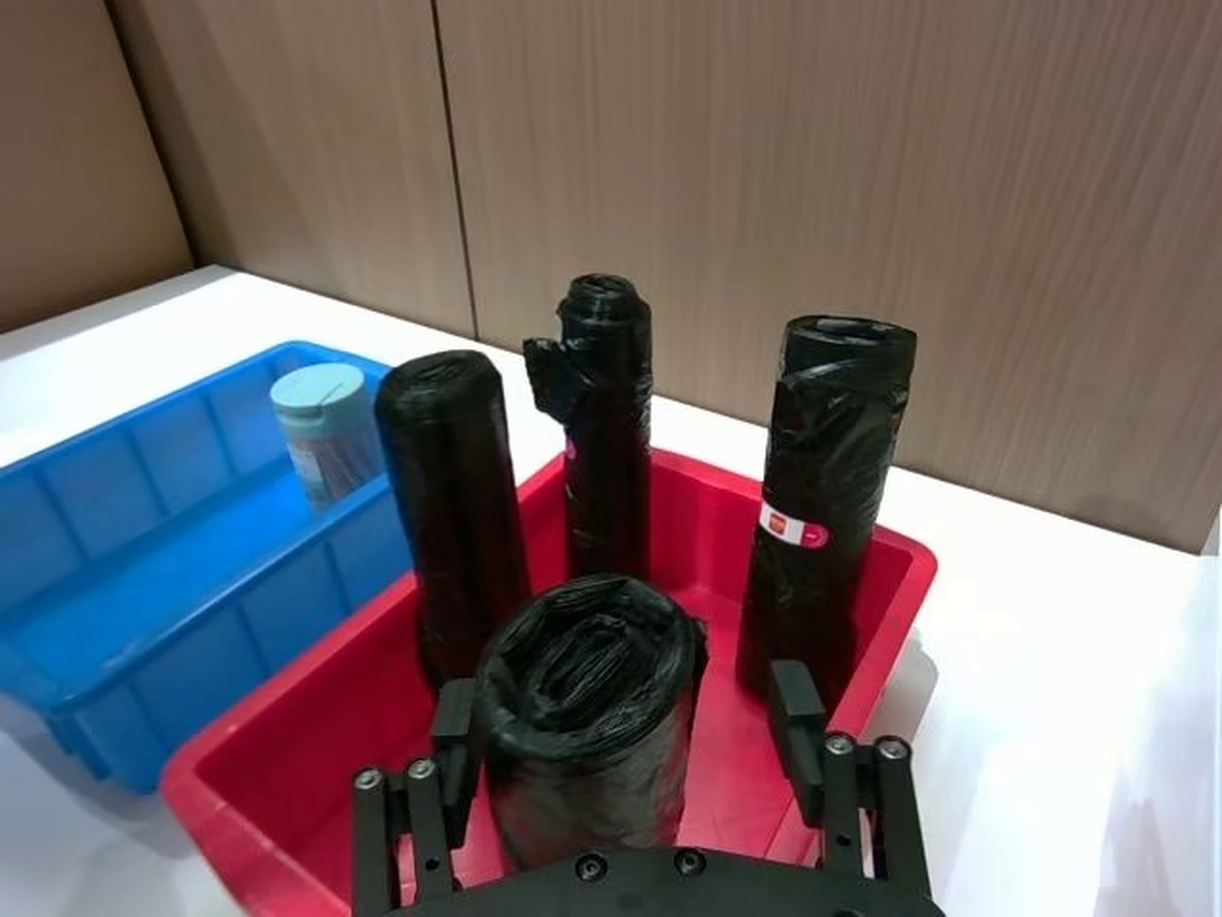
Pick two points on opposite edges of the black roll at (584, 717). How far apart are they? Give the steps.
Physical size ≈ 4.3 cm
Edges: (482, 733), (695, 701)
Size in the image = √((695 − 482)² + (733 − 701)²) = 215 px
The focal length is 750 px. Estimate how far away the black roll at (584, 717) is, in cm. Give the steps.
Distance = focal length × physical size / size in the image = 750 × 4.3 / 215 = 15.0 cm
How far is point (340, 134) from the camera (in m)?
0.614
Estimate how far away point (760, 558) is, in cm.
29.9
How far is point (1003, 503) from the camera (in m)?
0.452
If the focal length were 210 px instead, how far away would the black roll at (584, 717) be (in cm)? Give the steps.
Distance = focal length × physical size / size in the image = 210 × 4.3 / 215 = 4.2 cm
